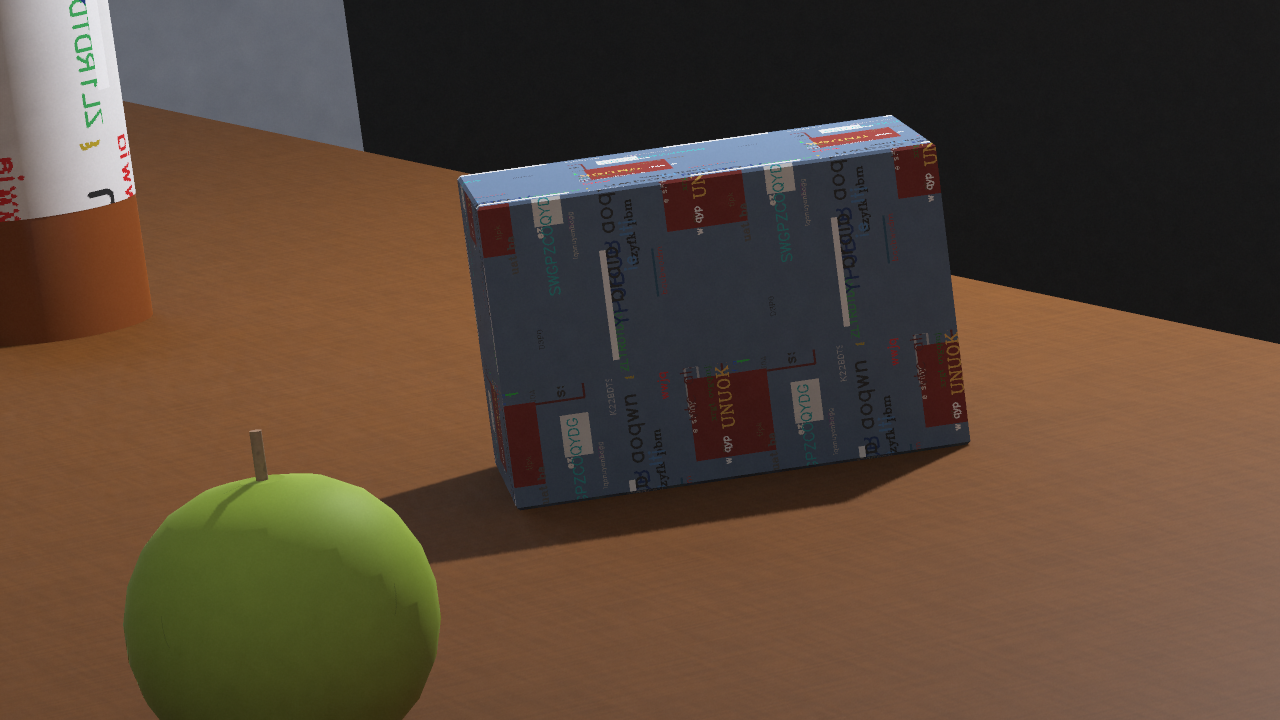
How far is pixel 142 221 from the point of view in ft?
6.183

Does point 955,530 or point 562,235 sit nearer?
point 955,530

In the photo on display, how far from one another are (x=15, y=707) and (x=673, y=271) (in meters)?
0.223

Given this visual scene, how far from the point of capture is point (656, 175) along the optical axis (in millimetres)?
1273

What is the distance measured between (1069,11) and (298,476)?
0.933m

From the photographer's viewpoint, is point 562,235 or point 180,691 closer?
point 180,691

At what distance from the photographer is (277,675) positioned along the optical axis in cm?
101.1

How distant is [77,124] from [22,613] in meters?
0.422

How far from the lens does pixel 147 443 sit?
1.430 m

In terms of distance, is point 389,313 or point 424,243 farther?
point 424,243

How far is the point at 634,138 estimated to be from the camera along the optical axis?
2.346 m

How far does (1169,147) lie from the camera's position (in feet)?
6.157

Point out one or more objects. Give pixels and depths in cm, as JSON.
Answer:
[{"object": "box", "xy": [714, 310], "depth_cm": 126.8}]

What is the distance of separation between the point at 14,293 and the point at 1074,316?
14.62 inches

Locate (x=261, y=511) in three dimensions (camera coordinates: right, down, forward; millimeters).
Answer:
(-75, 30, 1022)

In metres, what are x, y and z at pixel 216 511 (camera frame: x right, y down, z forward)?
(-0.084, 0.030, 1.025)

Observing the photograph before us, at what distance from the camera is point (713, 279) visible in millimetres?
1267

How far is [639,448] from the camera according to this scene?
127.2cm
